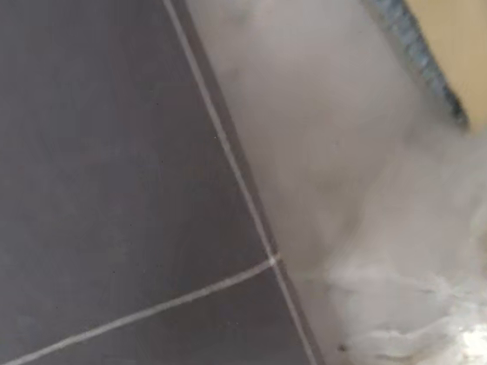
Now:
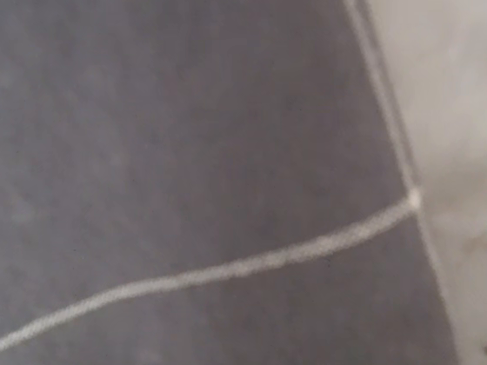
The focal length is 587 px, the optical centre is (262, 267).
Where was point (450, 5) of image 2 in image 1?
[307, 167]
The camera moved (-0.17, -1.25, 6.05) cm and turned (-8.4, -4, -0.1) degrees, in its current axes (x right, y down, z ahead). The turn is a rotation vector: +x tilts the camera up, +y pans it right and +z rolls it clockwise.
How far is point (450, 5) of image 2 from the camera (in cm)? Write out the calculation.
Same point in image 1: (307, 167)
Lens distortion: small, but non-square pixels can throw off triangulation
Estimated depth ≈ 6.4 cm
